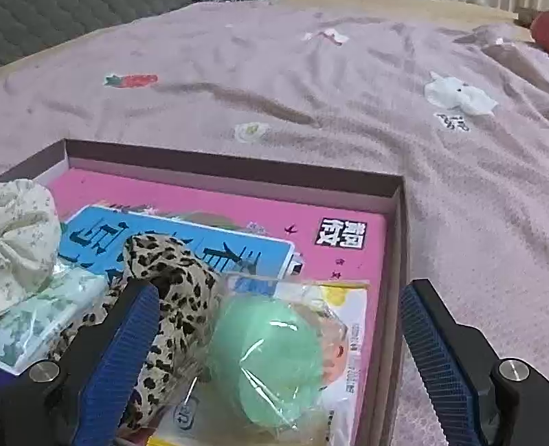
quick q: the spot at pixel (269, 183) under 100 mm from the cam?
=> No
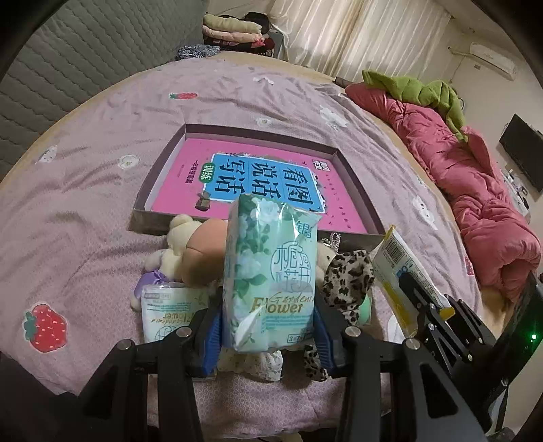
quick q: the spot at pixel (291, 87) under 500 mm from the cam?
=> No
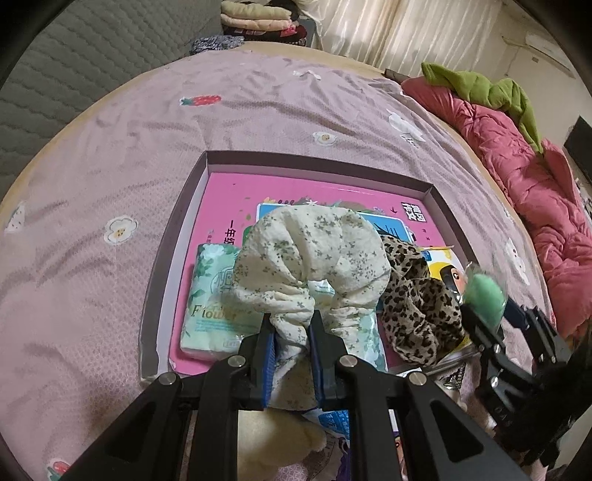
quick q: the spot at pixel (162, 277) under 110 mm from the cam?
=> No
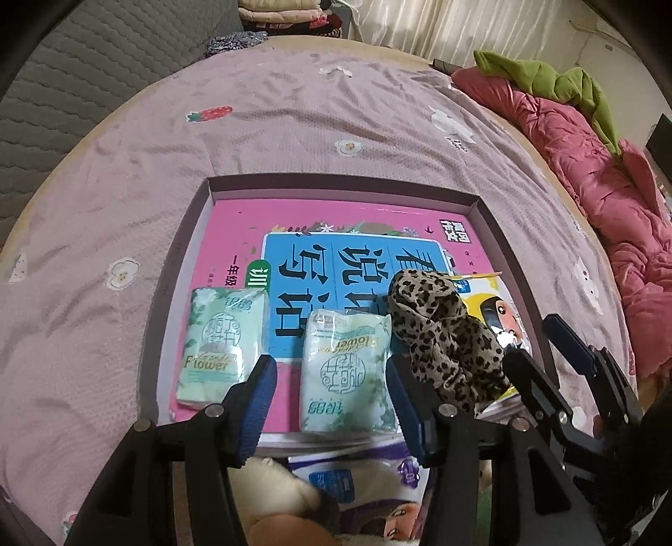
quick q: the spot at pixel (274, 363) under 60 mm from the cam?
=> No
